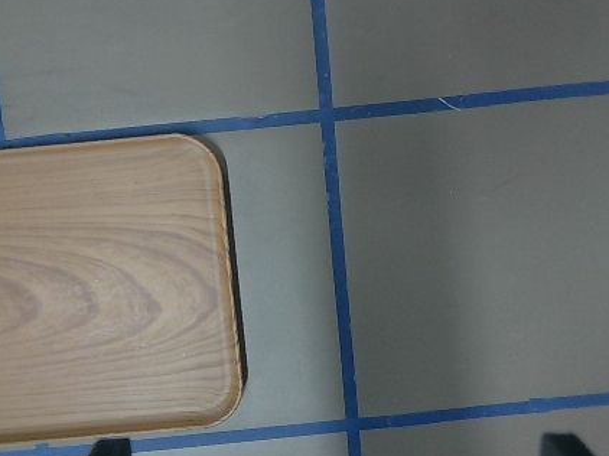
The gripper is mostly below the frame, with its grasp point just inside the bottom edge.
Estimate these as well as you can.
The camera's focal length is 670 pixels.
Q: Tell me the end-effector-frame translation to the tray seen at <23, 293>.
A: Left 209 millimetres; down 43 millimetres; forward 344 millimetres
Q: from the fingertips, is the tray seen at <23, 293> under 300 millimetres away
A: No
